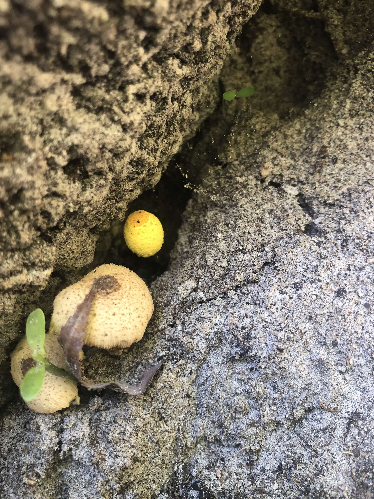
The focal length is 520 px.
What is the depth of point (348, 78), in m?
0.137
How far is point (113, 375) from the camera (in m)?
0.135
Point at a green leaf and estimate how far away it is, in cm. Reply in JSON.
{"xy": [36, 334], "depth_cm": 11.9}
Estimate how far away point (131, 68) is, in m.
0.106
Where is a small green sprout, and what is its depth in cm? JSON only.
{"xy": [37, 357], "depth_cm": 12.2}
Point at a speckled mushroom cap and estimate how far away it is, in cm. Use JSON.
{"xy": [107, 307], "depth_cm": 12.4}
